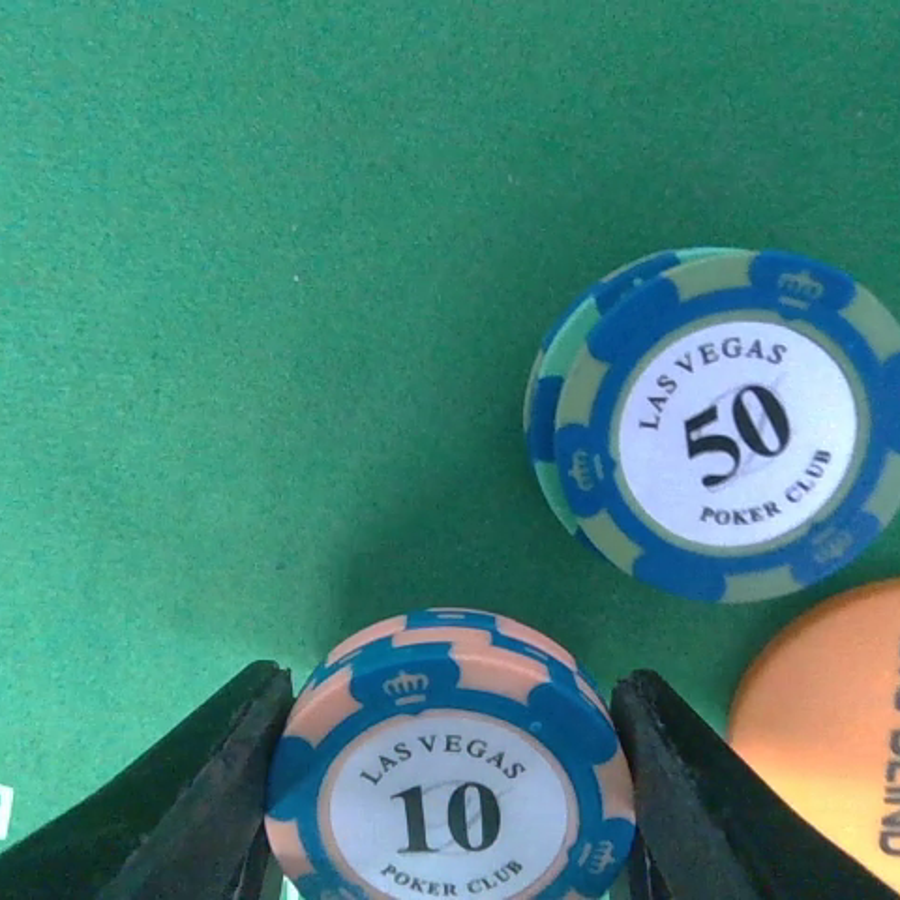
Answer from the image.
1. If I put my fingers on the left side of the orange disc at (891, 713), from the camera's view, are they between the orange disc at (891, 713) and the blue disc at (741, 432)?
yes
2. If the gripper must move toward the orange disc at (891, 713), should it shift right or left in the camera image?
right
